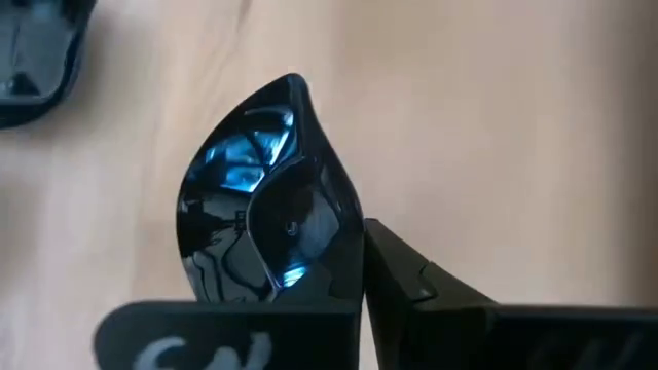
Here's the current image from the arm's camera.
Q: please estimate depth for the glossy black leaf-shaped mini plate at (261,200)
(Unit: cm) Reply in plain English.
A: The depth of the glossy black leaf-shaped mini plate at (261,200) is 10.6 centimeters.
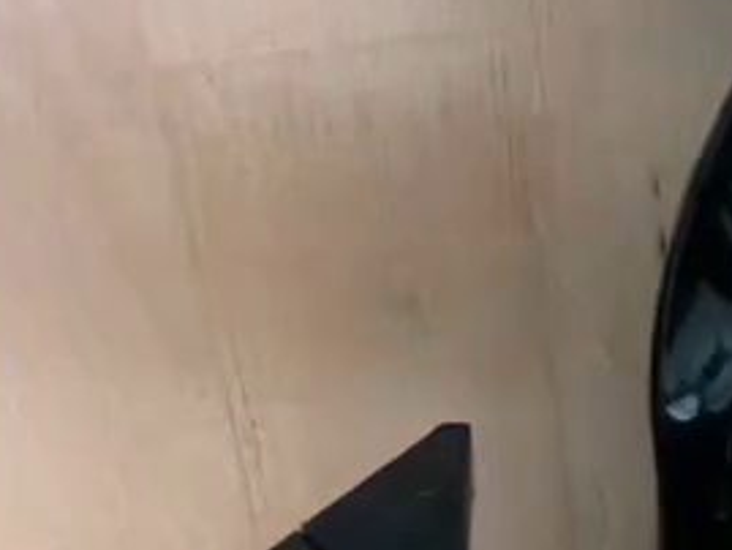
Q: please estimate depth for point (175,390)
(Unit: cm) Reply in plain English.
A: The depth of point (175,390) is 12.9 centimeters.
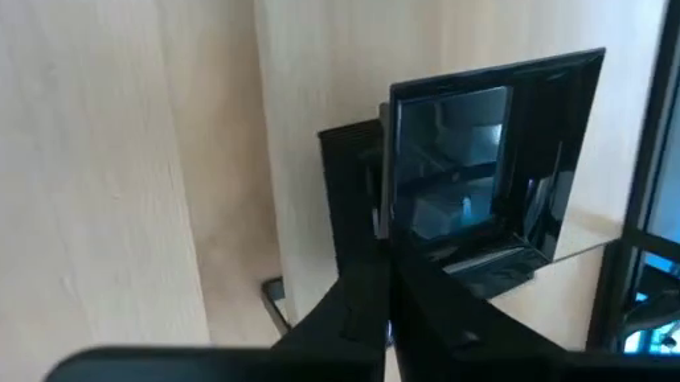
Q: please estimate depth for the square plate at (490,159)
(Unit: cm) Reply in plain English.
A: The depth of the square plate at (490,159) is 13.2 centimeters.
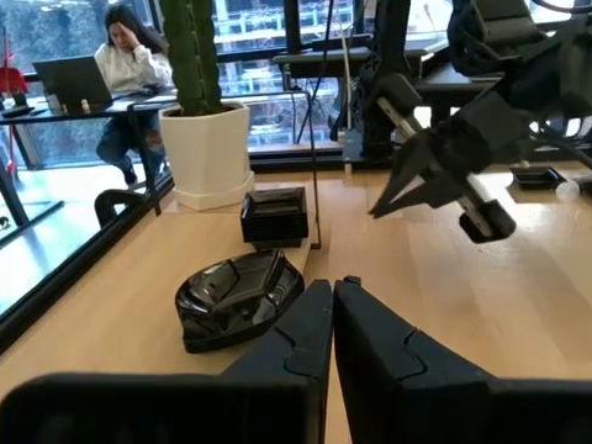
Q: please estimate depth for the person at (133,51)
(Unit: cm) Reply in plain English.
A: The depth of the person at (133,51) is 240.6 centimeters.
